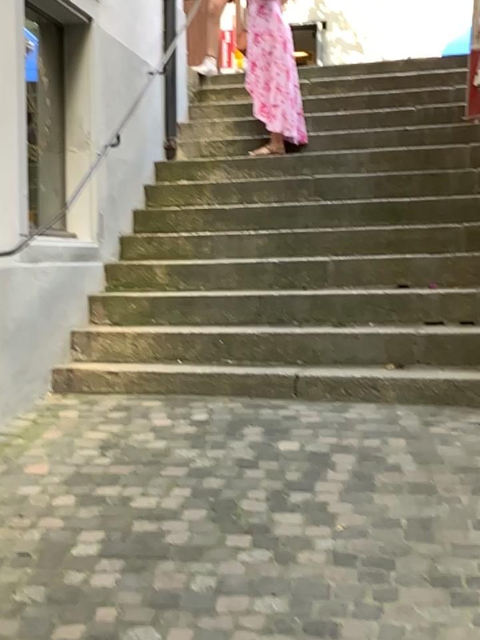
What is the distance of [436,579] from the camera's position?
3.06 meters

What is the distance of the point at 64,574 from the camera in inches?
126

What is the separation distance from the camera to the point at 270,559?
10.6 feet

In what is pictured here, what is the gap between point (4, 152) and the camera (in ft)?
15.5

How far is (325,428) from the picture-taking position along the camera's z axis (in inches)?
176
